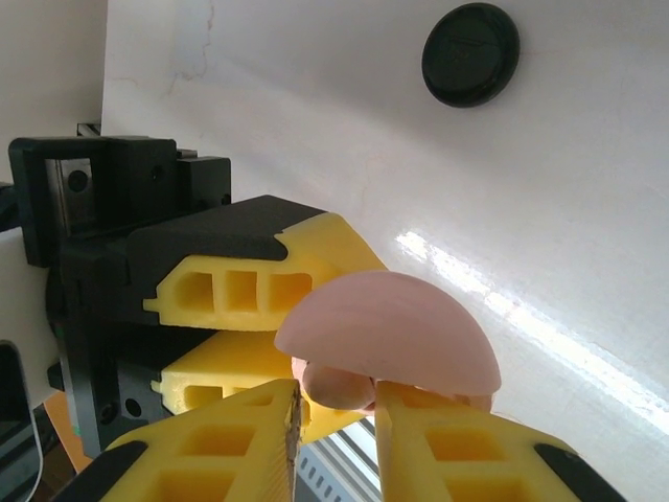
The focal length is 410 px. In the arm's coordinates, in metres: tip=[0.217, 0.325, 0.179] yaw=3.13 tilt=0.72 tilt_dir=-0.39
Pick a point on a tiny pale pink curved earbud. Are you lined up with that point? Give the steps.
Tiny pale pink curved earbud: at (335, 386)
Spot straight below the gripper: (338, 397)
Offset right in the image ≈ 0.004 m
Offset up in the image ≈ 0.007 m
Image right, in the arm's axes = (cos(yaw), sin(yaw)) = (cos(3.13), sin(3.13)) = (-1.000, 0.012)
Image up, in the arm's axes = (-sin(yaw), cos(yaw)) = (-0.012, -1.000)
Move = offset right × image right + offset up × image up = 0.004 × (-1.000, 0.012) + 0.007 × (-0.012, -1.000) = (-0.004, -0.007) m
Goal = tip + move = (0.217, 0.325) + (-0.004, -0.007) = (0.213, 0.318) m
Distance to move = √((-0.004)² + (-0.007)²) = 0.008 m
Lined up (within 0.02 m)? 0.008 < 0.02, so yes
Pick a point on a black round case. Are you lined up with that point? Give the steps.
Black round case: at (470, 54)
Spot straight below the gripper: (338, 397)
Offset right in the image ≈ -0.034 m, ignoring height (the point only appears right of the landing spot because of the viewpoint)
Offset up in the image ≈ 0.104 m
Image right, in the arm's axes = (cos(yaw), sin(yaw)) = (cos(3.13), sin(3.13)) = (-1.000, 0.012)
Image up, in the arm's axes = (-sin(yaw), cos(yaw)) = (-0.012, -1.000)
Move = offset right × image right + offset up × image up = -0.034 × (-1.000, 0.012) + 0.104 × (-0.012, -1.000) = (0.033, -0.104) m
Goal = tip + move = (0.217, 0.325) + (0.033, -0.104) = (0.250, 0.221) m
Distance to move = √(0.033² + (-0.104)²) = 0.109 m
Lined up (within 0.02 m)? 0.109 ≥ 0.02, so no
